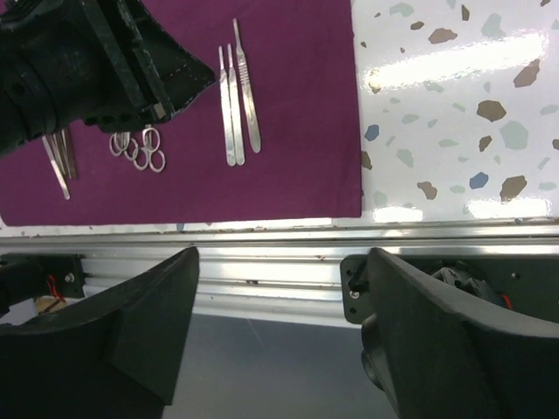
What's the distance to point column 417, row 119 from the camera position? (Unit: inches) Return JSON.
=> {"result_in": 11.8}
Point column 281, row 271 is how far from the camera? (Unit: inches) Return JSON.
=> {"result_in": 15.1}
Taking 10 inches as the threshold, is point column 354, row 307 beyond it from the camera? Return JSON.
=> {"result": true}
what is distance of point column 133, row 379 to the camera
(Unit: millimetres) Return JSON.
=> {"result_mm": 87}
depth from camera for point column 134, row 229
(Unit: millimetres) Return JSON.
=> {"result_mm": 465}
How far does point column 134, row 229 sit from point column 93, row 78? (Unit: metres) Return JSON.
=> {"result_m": 0.296}
